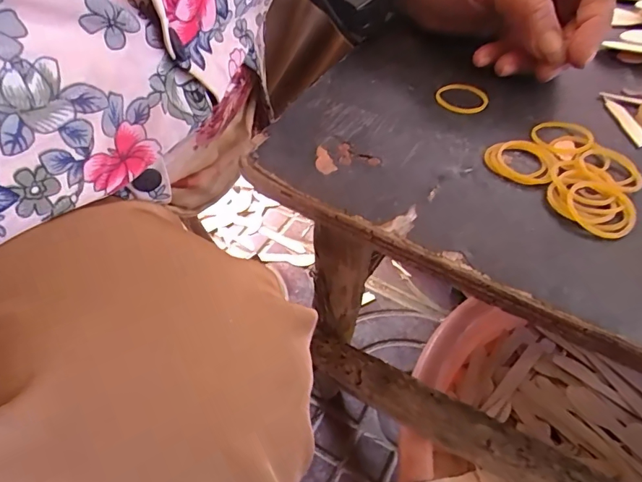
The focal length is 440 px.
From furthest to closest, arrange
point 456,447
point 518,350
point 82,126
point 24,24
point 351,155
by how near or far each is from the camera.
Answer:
1. point 518,350
2. point 456,447
3. point 351,155
4. point 82,126
5. point 24,24

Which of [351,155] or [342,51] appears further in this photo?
[342,51]

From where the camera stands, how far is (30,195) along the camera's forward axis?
160 mm

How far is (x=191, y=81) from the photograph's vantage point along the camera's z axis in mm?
212

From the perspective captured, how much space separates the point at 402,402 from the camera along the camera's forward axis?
345 millimetres

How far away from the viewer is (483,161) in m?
0.237

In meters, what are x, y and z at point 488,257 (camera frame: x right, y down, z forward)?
(0.071, 0.007, 0.197)

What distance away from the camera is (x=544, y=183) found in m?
0.228

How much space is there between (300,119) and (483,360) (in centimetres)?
36.8

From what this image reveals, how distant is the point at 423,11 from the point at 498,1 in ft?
0.187

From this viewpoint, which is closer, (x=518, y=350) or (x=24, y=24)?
(x=24, y=24)

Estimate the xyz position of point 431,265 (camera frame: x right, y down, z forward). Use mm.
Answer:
(47, 11, 197)

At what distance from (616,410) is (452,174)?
382 millimetres

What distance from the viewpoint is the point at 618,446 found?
438 mm

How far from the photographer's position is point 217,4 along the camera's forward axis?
21.8 cm

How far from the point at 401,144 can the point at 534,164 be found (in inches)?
2.67

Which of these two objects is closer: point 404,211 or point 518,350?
point 404,211

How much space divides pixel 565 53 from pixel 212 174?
0.230 meters

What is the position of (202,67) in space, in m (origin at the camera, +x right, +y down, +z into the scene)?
(-0.058, -0.085, 0.214)

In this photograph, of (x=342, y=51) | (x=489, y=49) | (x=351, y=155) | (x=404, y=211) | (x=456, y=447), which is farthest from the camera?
(x=342, y=51)

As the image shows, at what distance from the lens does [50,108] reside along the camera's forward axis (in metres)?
0.154

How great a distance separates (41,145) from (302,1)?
34.2cm

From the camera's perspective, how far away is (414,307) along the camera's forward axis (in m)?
0.662
